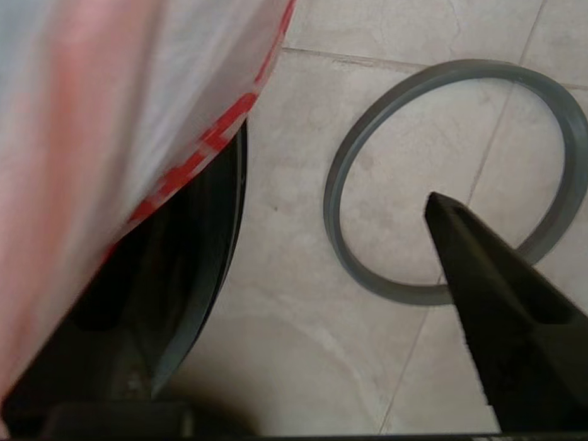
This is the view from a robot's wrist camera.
Need depth of the spot at column 470, row 159 from the camera. [centimetres]
~39.4 cm.
Need depth of the spot at column 288, row 409 from the camera. [centimetres]
~54.9 cm.
Need depth of the spot at column 341, row 10 from the camera. [centimetres]
~31.5 cm.
